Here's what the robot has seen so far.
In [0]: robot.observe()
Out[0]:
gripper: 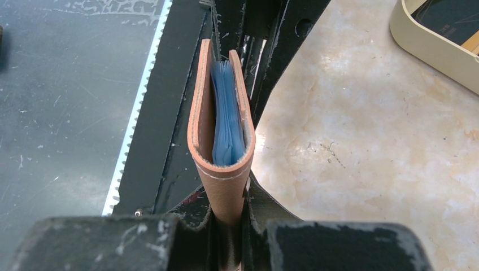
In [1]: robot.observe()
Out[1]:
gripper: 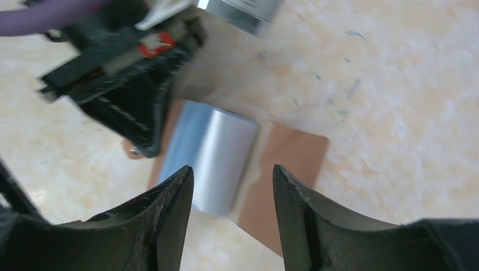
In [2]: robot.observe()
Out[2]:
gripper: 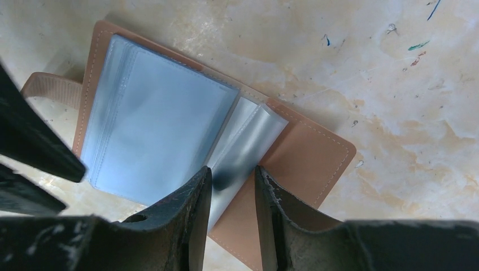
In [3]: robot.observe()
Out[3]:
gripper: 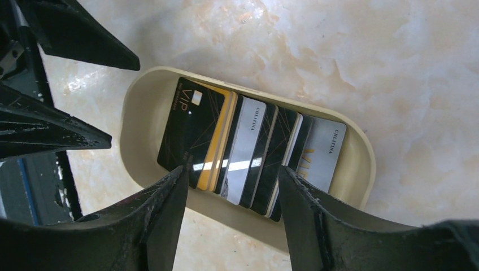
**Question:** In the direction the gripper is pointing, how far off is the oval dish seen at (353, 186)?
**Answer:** Approx. 9 mm.

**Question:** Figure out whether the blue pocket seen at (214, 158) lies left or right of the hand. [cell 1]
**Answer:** Left!

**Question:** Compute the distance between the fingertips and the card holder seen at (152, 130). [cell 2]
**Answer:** Around 54 mm to the card holder seen at (152, 130).

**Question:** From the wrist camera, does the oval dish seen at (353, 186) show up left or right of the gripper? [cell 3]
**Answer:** Looks like right.

